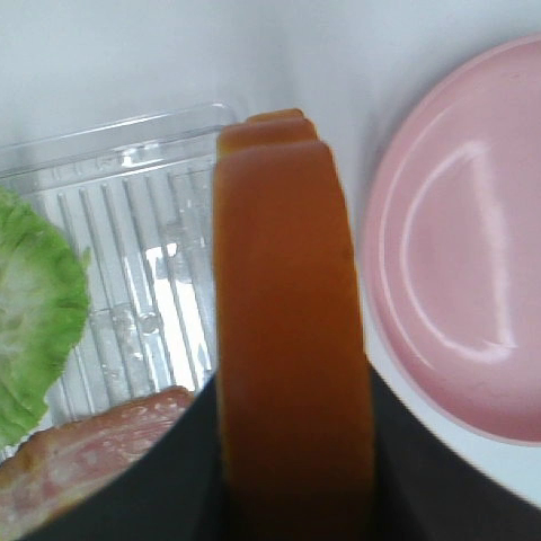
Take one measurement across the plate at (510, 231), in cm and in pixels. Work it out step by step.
Actual span ≈ 20.2 cm
Edge pixels: (508, 44), (508, 441)
Apparent span = 441 − 44 = 397 px
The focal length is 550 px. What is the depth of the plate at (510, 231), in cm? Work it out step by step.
Distance = focal length × actual span ÷ apparent span = 550 × 20.2 ÷ 397 = 28.0 cm
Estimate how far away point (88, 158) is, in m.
0.283
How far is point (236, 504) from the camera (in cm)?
6.7
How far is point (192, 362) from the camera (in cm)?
29.8
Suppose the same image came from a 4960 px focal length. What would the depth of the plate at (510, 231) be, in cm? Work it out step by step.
Distance = focal length × actual span ÷ apparent span = 4960 × 20.2 ÷ 397 = 252.4 cm
